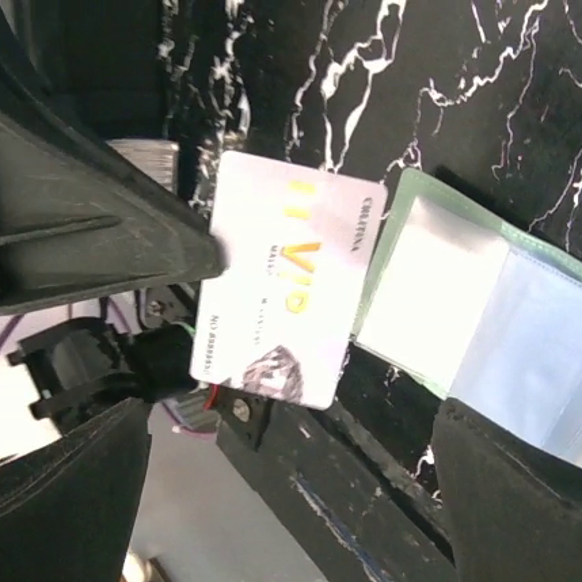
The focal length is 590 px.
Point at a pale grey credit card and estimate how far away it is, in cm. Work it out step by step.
Position in the image: (297, 213)
Edges: (255, 393), (305, 168)
Span in the image = √((305 − 255)² + (393 − 168)²) = 230 px
Real span ≈ 8.1 cm
Depth = focal length × real span ÷ span in the image = 590 × 8.1 ÷ 230 = 20.8 cm
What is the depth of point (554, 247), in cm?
25.4
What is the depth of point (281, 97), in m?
0.369
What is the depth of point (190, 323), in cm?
52.1
